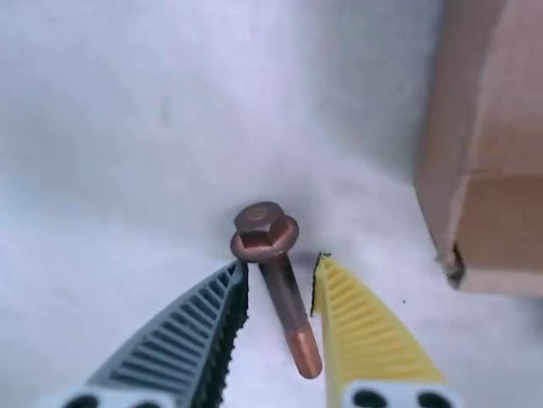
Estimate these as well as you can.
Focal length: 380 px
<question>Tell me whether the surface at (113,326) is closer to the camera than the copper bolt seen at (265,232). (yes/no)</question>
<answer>No</answer>
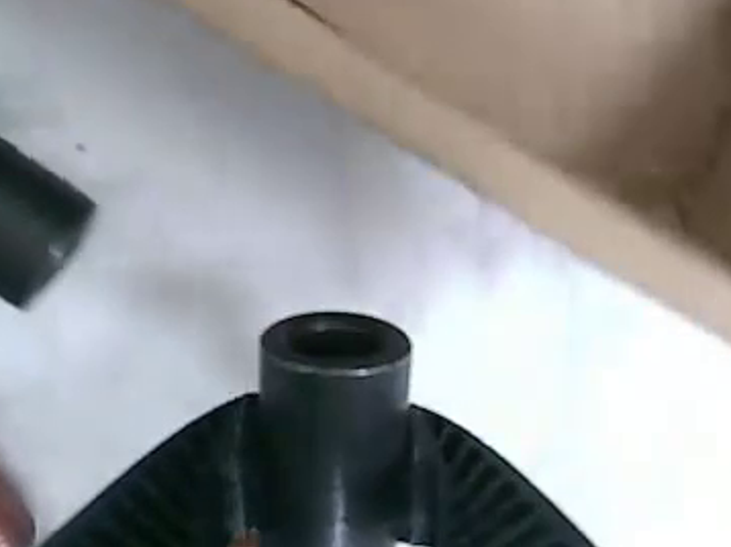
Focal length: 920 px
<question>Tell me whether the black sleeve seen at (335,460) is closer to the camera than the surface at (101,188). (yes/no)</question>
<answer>Yes</answer>
